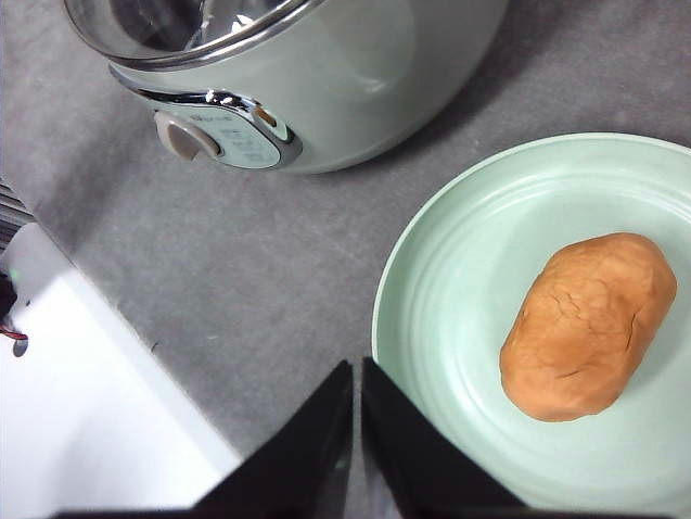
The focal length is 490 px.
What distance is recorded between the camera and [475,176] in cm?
26.7

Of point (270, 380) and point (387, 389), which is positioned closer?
point (387, 389)

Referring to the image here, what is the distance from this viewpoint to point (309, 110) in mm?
250

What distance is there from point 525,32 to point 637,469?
25.2 cm

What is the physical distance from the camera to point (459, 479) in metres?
0.073

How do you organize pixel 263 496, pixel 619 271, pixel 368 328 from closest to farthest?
pixel 263 496 → pixel 619 271 → pixel 368 328

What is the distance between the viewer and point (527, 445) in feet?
0.793

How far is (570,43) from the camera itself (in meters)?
0.290

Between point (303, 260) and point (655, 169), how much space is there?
0.681 ft

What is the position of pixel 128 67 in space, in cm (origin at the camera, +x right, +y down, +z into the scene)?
(-10.9, -9.7, 25.1)

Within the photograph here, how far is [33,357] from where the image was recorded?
417 millimetres

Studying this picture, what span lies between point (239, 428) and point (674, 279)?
0.256 m

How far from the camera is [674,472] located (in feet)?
0.702

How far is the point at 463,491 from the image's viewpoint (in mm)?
71

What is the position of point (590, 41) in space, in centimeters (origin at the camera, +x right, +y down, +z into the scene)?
(14.3, -12.7, 28.5)

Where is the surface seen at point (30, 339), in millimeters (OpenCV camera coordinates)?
(-267, 68, 424)

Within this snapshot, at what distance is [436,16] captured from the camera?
23.2cm

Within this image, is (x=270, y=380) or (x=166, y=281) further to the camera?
(x=166, y=281)

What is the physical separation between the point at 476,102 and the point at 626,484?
0.222 m

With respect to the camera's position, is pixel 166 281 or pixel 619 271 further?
pixel 166 281

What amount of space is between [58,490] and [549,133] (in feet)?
1.373

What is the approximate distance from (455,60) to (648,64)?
0.357 ft

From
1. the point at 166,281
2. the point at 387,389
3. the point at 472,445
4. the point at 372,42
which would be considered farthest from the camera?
the point at 166,281
